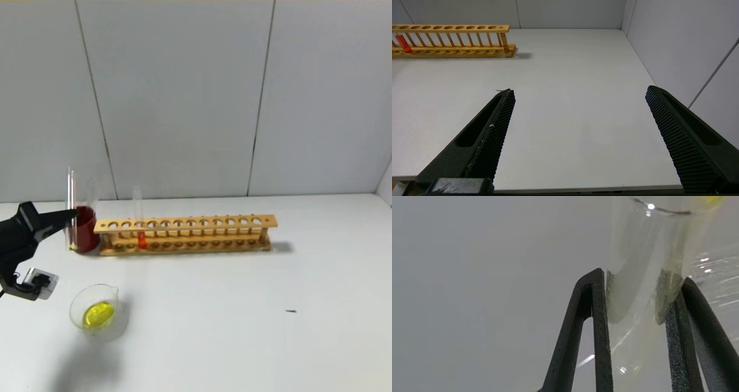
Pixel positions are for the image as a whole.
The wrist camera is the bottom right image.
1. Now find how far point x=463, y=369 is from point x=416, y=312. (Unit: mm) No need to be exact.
85 mm
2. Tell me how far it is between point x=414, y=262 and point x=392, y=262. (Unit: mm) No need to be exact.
27 mm
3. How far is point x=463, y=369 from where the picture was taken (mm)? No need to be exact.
459 mm
